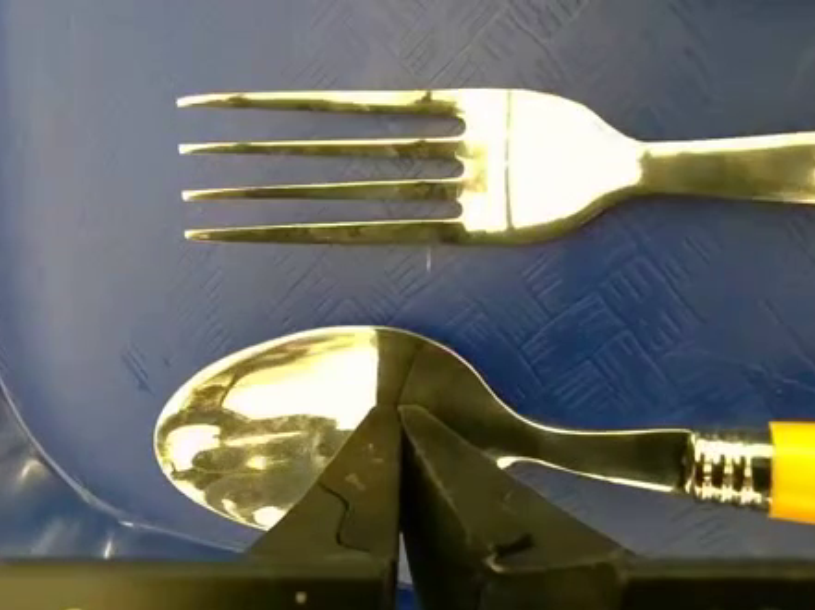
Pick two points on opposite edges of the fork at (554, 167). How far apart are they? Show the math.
Actual span ≈ 2.1 cm
Edges: (554, 97), (554, 235)
Apparent span = 235 − 97 = 138 px
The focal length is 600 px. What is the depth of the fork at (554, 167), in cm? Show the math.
Depth = focal length × actual span / apparent span = 600 × 2.1 / 138 = 9.1 cm
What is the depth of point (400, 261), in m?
0.11
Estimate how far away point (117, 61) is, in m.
0.12
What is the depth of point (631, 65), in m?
0.09
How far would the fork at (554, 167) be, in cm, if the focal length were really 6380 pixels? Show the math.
Depth = focal length × actual span / apparent span = 6380 × 2.1 / 138 = 97.1 cm
